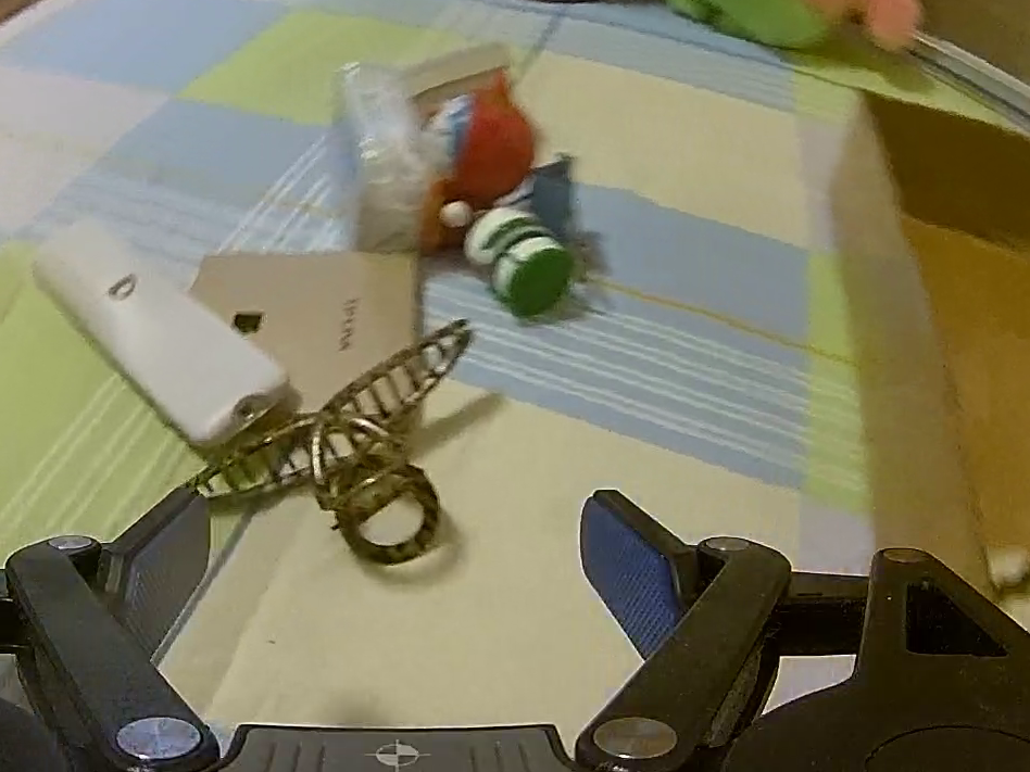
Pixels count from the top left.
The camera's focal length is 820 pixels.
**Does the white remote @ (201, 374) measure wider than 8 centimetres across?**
No.

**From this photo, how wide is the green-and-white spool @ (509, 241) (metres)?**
0.030

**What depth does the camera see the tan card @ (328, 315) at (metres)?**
0.299

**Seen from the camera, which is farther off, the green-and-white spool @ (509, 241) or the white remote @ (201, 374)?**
green-and-white spool

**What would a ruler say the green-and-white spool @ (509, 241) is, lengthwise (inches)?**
1.7

